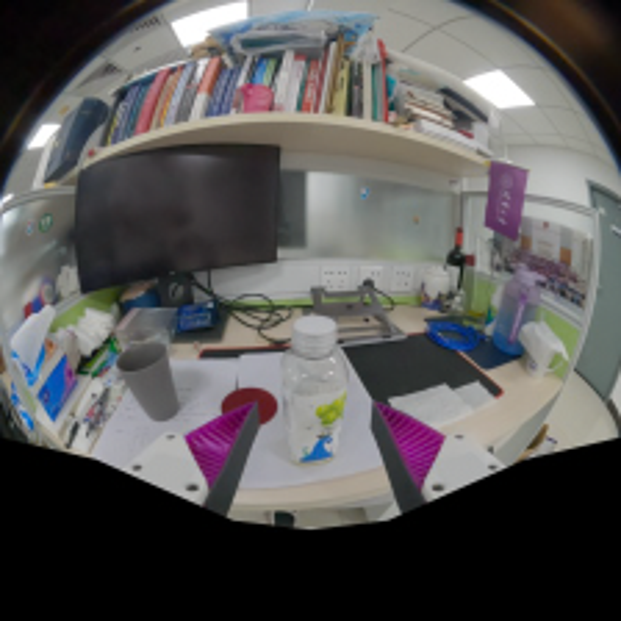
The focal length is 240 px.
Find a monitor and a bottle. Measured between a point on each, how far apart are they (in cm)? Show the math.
Monitor: pixel (176, 212), depth ~ 47.2 cm
Bottle: pixel (317, 389), depth ~ 18.5 cm
Offset across the image ~ 43.7 cm
Depth offset = 47.2 - 18.5 = 28.7 cm
Distance = sqrt(offset across the image**2 + depth offset**2) = sqrt(43.7**2 + 28.7**2) = 52.3 cm
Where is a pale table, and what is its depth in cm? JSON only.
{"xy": [472, 422], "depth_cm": 29.0}
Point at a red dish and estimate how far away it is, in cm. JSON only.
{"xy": [242, 395], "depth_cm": 36.7}
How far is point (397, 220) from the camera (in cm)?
71.8
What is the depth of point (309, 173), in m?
0.62
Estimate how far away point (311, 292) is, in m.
0.67
